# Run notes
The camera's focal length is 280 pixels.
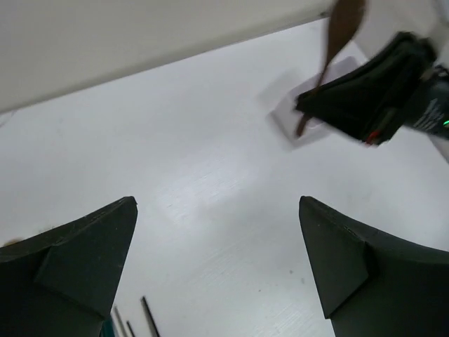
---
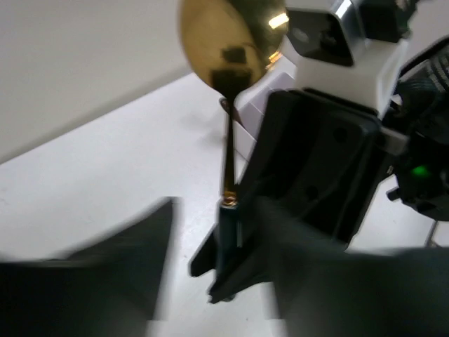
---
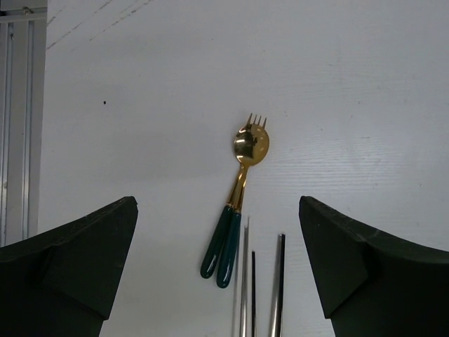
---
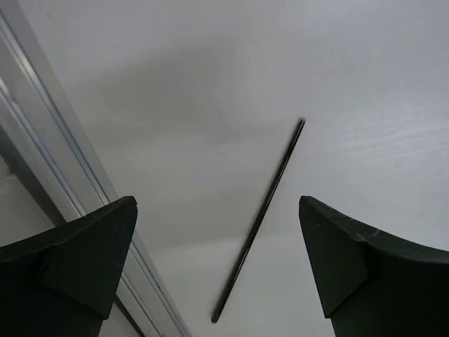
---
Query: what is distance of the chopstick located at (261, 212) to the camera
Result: 22.8 centimetres.
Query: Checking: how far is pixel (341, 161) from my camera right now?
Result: Approximately 20.1 centimetres.
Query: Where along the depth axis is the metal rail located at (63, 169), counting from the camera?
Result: Maybe 24.2 centimetres.
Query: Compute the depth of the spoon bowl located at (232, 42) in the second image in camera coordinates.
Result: Approximately 12.0 centimetres.
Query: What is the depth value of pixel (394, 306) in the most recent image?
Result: Looks like 6.7 centimetres.
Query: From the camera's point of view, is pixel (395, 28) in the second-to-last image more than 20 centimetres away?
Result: Yes.
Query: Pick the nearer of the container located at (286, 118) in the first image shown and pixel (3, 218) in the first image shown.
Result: Pixel (3, 218) in the first image shown.
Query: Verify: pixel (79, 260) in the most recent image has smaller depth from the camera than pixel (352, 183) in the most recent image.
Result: Yes.
